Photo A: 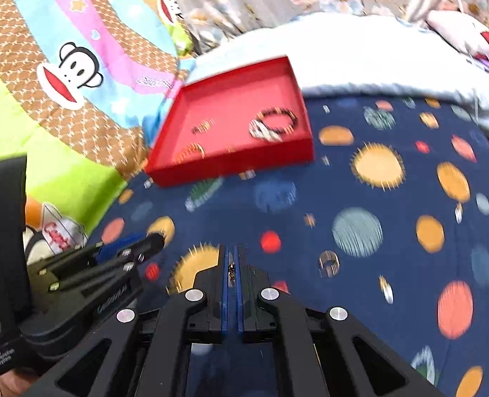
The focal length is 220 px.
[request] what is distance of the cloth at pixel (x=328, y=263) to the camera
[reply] roughly 0.181 m
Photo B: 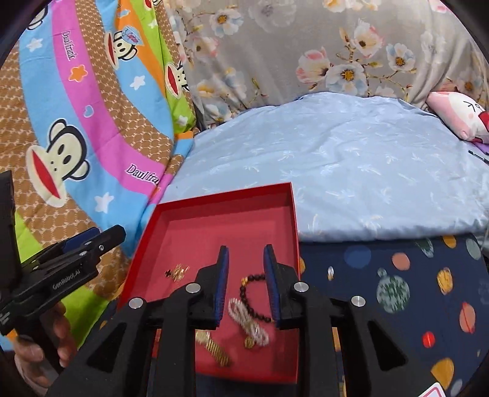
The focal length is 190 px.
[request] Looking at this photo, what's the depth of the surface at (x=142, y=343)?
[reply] roughly 0.048 m
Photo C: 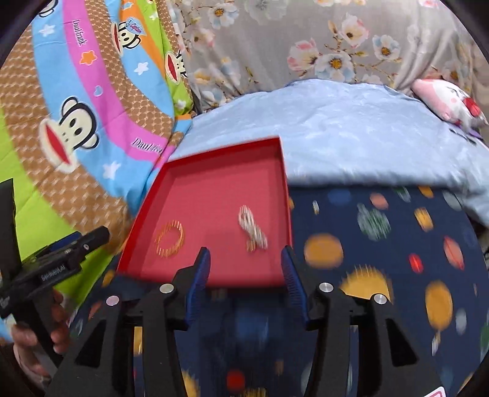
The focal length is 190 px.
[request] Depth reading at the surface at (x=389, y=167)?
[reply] roughly 0.260 m
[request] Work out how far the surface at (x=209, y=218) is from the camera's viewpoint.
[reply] roughly 0.298 m
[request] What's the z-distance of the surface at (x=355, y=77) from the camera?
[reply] roughly 0.708 m
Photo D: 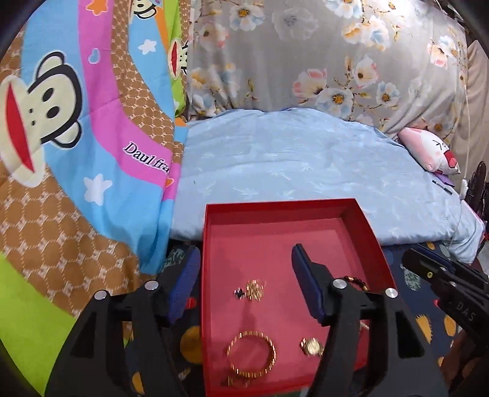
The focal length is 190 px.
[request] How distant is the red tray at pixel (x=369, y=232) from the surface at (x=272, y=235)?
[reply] roughly 0.152 m
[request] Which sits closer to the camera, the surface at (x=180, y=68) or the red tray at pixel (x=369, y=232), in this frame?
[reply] the red tray at pixel (x=369, y=232)
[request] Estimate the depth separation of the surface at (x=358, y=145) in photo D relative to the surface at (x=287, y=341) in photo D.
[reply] roughly 0.527 m
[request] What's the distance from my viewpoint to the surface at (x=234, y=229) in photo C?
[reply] roughly 0.270 m
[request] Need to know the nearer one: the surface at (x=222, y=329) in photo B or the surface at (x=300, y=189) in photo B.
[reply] the surface at (x=222, y=329) in photo B
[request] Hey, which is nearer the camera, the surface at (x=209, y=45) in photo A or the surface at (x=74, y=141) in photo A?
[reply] the surface at (x=74, y=141) in photo A
